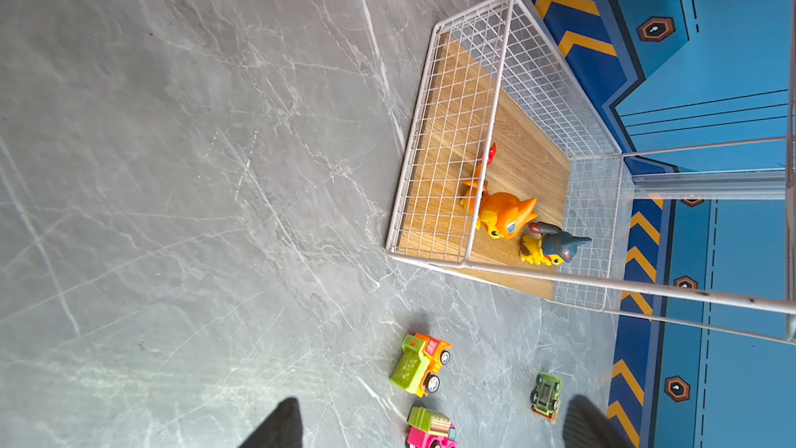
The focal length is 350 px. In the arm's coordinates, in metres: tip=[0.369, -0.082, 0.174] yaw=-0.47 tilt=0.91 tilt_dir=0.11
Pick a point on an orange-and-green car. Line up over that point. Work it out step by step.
Orange-and-green car: pixel (426, 351)
Spot straight below the gripper: (226, 307)
Gap right in the image ≈ 0.140 m
Gap up in the image ≈ -0.057 m
Image right, in the arm's axes = (cos(yaw), sin(yaw)) = (cos(-0.47), sin(-0.47)) = (0.892, -0.453)
Image up, in the arm's axes = (-sin(yaw), cos(yaw)) = (0.453, 0.892)
Move = gap right · image right + gap up · image up = 0.140 · (0.892, -0.453) + (-0.057) · (0.453, 0.892) = (0.099, -0.114) m
Goal = tip + move = (0.369, -0.082) + (0.099, -0.114) = (0.468, -0.196) m
Length of the move = √(0.099² + (-0.114)²) = 0.151 m
Already lined up (within 0.02 m)? 0.151 ≥ 0.02, so no
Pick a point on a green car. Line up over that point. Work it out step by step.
Green car: pixel (545, 397)
Spot straight below the gripper: (226, 307)
Gap right in the image ≈ 0.375 m
Gap up in the image ≈ -0.183 m
Image right, in the arm's axes = (cos(yaw), sin(yaw)) = (cos(-0.47), sin(-0.47)) = (0.892, -0.453)
Image up, in the arm's axes = (-sin(yaw), cos(yaw)) = (0.453, 0.892)
Move = gap right · image right + gap up · image up = 0.375 · (0.892, -0.453) + (-0.183) · (0.453, 0.892) = (0.252, -0.333) m
Goal = tip + move = (0.369, -0.082) + (0.252, -0.333) = (0.621, -0.415) m
Length of the move = √(0.252² + (-0.333)²) = 0.418 m
Already lined up (within 0.02 m)? 0.418 ≥ 0.02, so no
